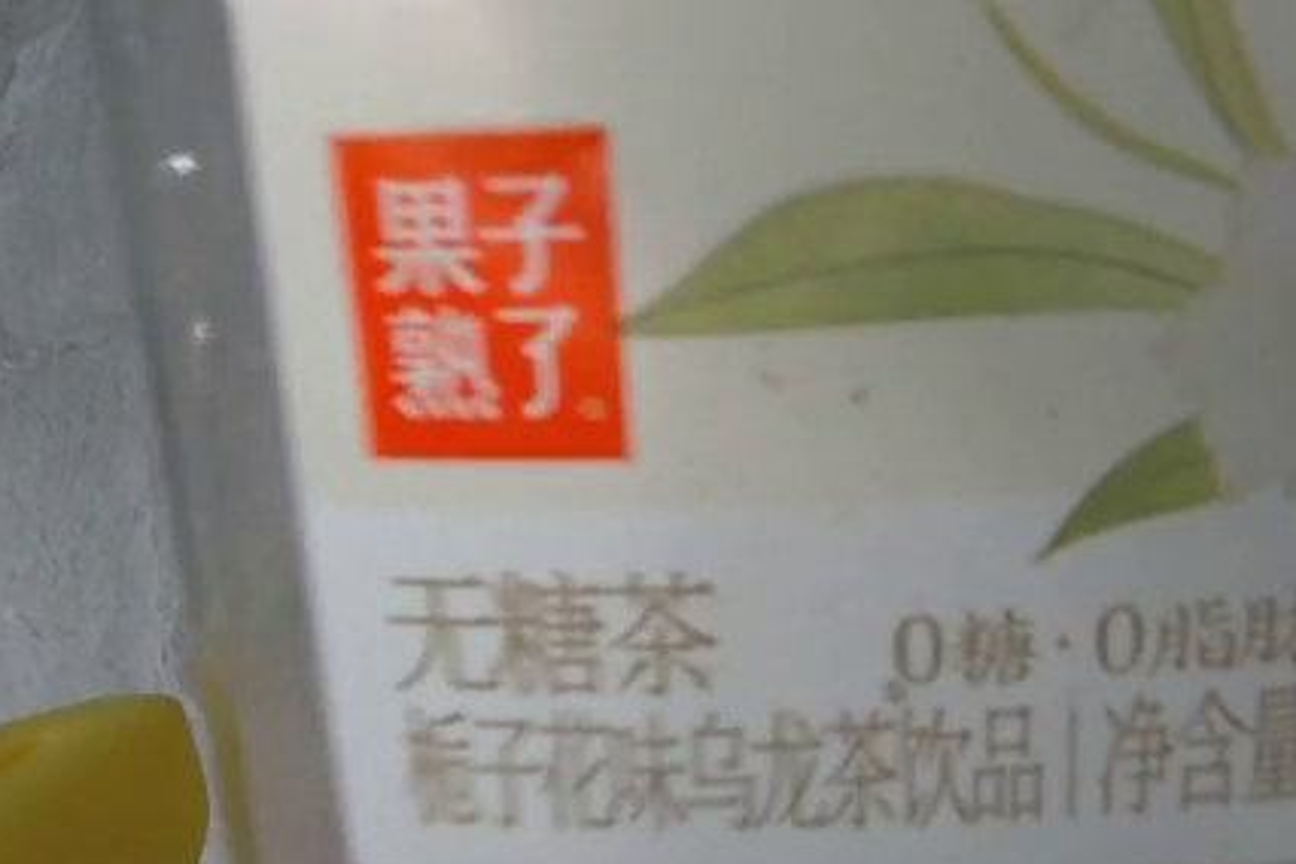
Tell me the width of the orange-red square located at (479,232) in the real world.
Answer: 13 mm
